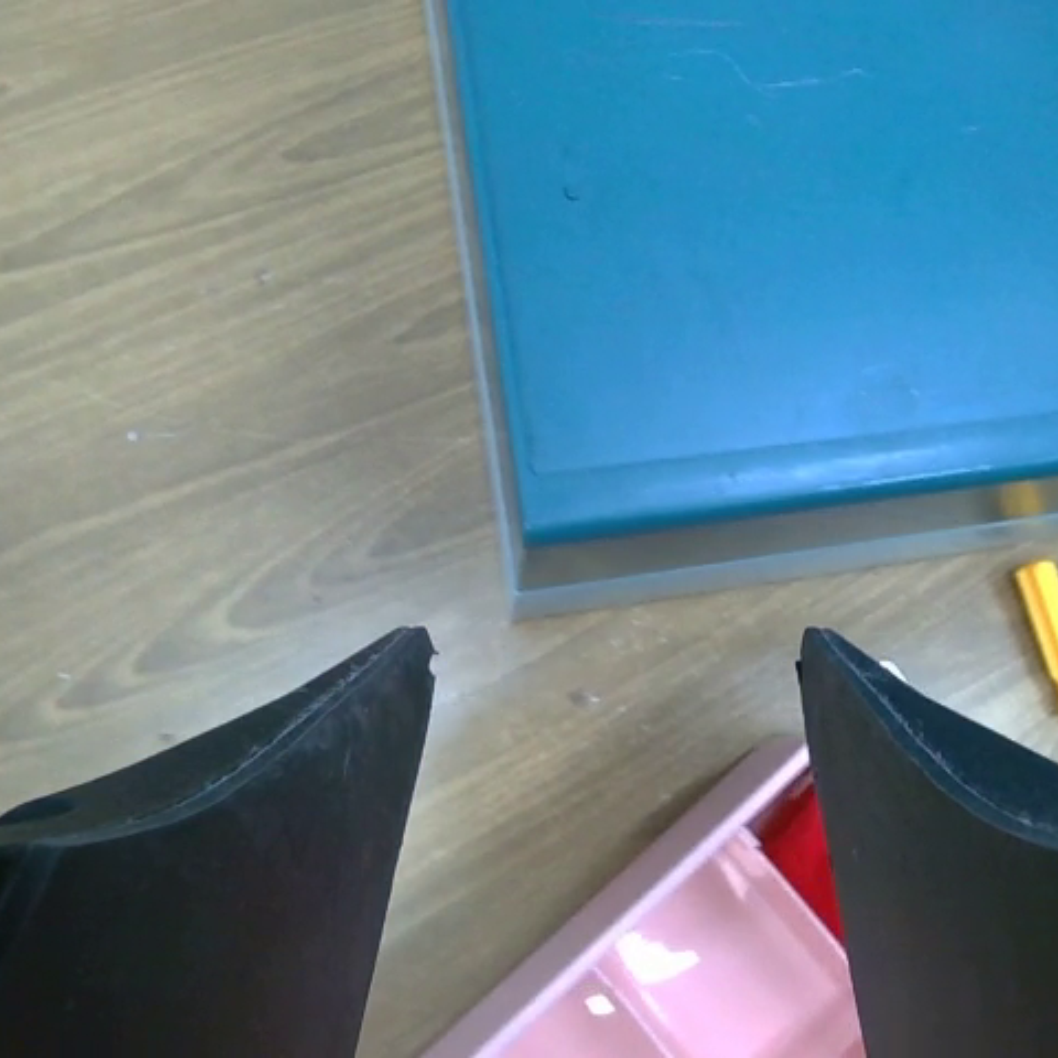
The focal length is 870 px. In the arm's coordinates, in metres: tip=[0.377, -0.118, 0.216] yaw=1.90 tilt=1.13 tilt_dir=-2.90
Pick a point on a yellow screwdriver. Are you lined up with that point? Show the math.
Yellow screwdriver: at (1041, 583)
Spot straight below the gripper: (542, 710)
Gap right in the picture ≈ 0.208 m
Gap up in the picture ≈ 0.053 m
Picture right, in the arm's axes = (cos(yaw), sin(yaw)) = (cos(1.90), sin(1.90)) = (-0.323, 0.946)
Picture up, in the arm's axes = (-sin(yaw), cos(yaw)) = (-0.946, -0.323)
Move = gap right · picture right + gap up · picture up = 0.208 · (-0.323, 0.946) + 0.053 · (-0.946, -0.323) = (-0.117, 0.180) m
New position = tip + move = (0.377, -0.118) + (-0.117, 0.180) = (0.260, 0.062) m
Distance to move = √((-0.117)² + 0.180²) = 0.215 m
Lined up (within 0.02 m)? 0.215 ≥ 0.02, so no
